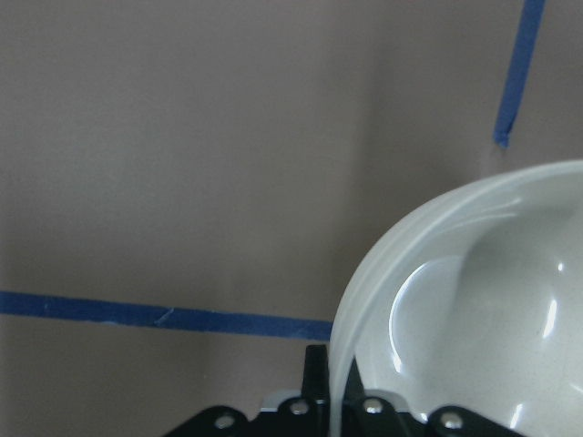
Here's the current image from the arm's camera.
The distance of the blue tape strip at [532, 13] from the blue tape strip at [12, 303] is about 27.0 cm.
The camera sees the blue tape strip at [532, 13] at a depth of 19.2 cm.
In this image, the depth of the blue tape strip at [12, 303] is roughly 19.3 cm.
